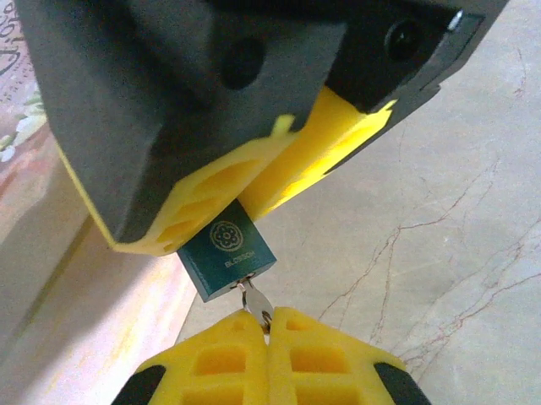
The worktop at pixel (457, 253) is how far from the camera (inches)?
~4.7 in
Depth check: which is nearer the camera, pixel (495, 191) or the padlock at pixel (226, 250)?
the padlock at pixel (226, 250)
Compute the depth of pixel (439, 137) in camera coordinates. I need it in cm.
~14.1 cm
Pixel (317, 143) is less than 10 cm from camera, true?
yes
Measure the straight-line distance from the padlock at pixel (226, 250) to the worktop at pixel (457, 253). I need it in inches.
~3.3 in
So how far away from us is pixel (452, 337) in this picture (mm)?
~108 mm
